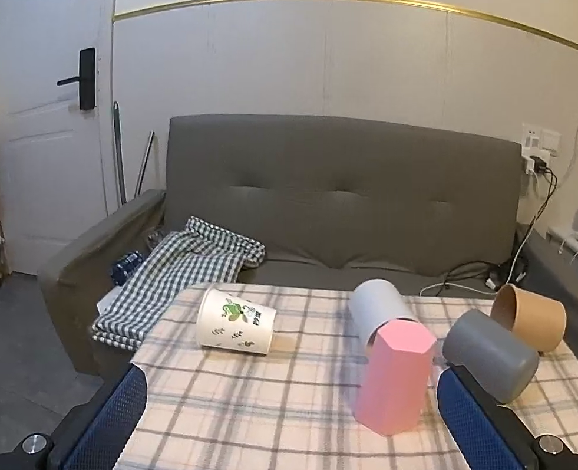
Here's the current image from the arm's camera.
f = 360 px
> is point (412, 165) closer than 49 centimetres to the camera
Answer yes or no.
No
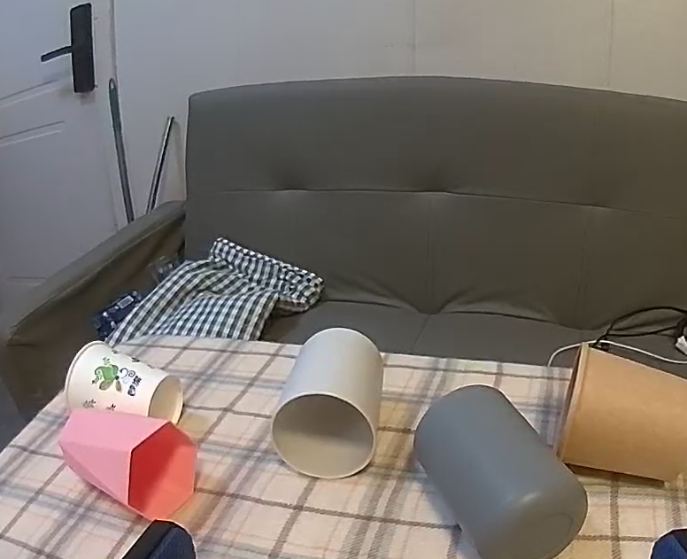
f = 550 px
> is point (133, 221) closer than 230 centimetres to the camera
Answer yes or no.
Yes
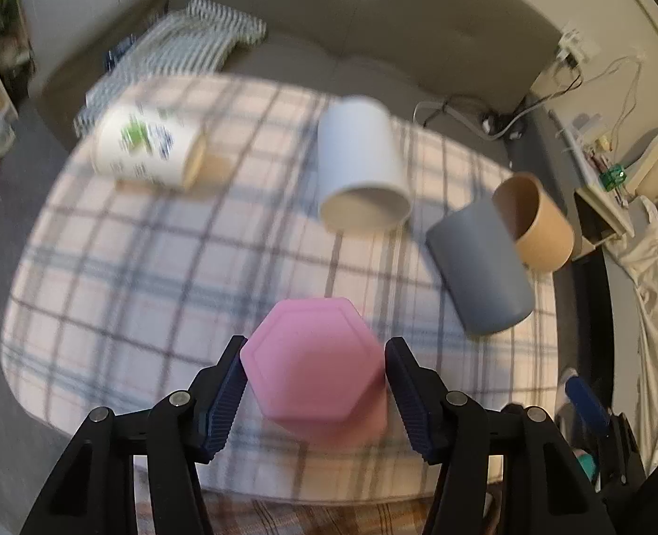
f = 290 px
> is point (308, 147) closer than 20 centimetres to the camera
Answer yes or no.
No
